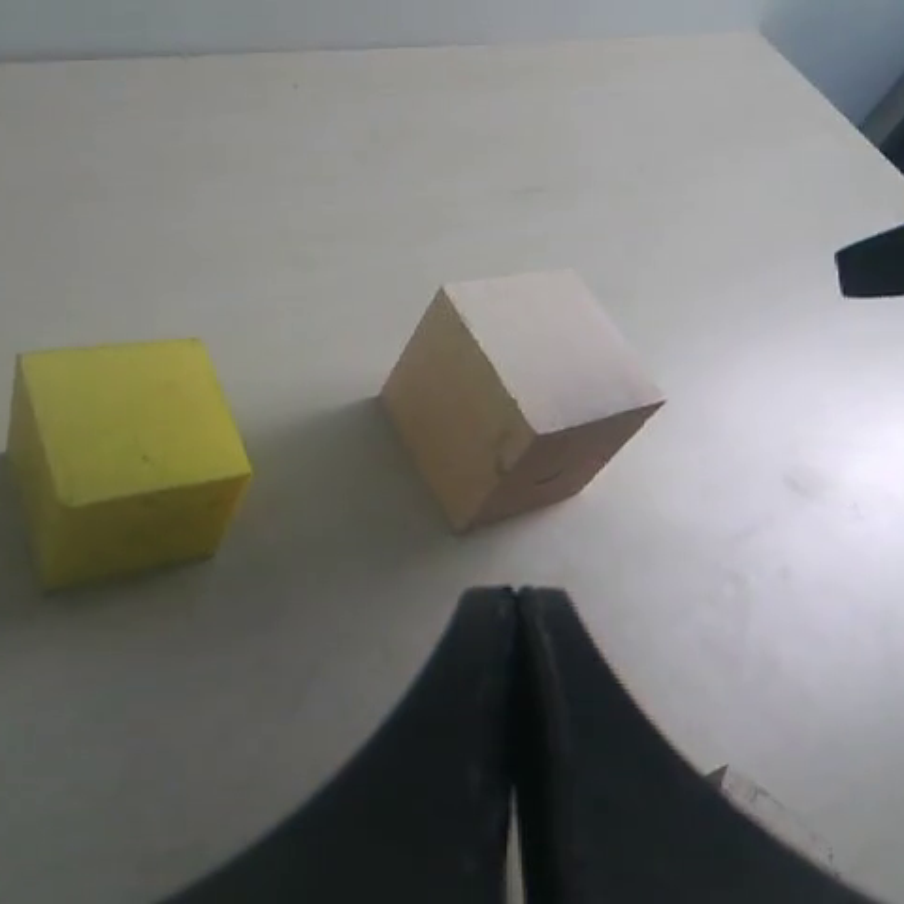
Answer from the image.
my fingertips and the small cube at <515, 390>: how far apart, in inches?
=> 9.8
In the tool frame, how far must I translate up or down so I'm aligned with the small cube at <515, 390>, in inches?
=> down by 1.9
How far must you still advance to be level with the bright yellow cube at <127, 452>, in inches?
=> 6.9
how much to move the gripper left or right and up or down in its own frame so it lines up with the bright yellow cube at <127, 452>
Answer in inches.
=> left by 5.0, then down by 1.8
